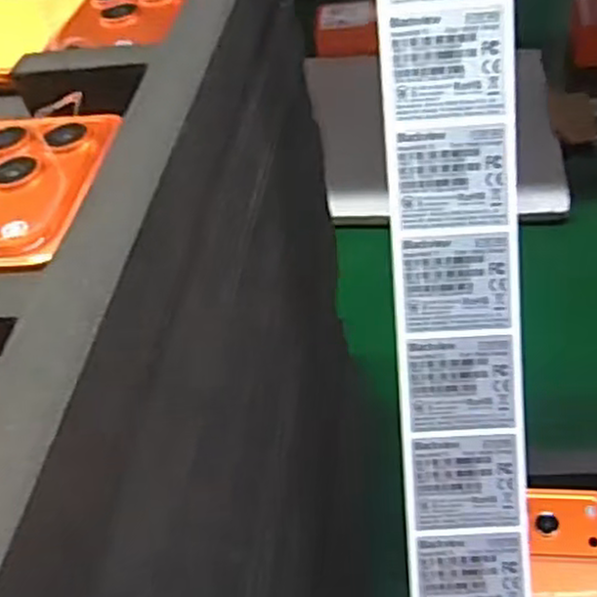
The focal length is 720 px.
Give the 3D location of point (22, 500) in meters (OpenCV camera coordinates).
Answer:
(-0.049, 0.037, 0.137)

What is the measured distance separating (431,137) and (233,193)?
0.073 m

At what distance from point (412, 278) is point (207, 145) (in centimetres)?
8.3

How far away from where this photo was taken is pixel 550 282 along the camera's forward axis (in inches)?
51.17

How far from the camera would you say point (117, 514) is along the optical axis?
16.6 centimetres

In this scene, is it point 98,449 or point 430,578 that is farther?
point 430,578

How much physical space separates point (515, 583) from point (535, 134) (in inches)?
27.97

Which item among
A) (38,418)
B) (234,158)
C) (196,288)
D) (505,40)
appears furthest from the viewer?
(234,158)

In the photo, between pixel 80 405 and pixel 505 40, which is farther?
pixel 505 40

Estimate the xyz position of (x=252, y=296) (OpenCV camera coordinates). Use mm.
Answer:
(-16, 0, 266)

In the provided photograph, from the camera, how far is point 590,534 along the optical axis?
406 millimetres

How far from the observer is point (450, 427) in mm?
261

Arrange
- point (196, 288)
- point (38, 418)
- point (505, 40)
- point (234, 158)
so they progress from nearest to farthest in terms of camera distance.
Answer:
point (38, 418) < point (196, 288) < point (505, 40) < point (234, 158)

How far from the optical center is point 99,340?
0.547ft

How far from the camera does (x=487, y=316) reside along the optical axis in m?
0.258

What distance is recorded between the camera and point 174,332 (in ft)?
0.671

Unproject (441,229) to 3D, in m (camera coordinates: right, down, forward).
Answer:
(0.052, -0.025, 0.259)

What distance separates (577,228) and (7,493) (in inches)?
49.93

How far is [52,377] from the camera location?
157 mm

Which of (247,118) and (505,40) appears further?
(247,118)

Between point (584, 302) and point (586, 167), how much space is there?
9.44 inches

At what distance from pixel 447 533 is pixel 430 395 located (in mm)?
52

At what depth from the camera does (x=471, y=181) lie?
0.839 ft
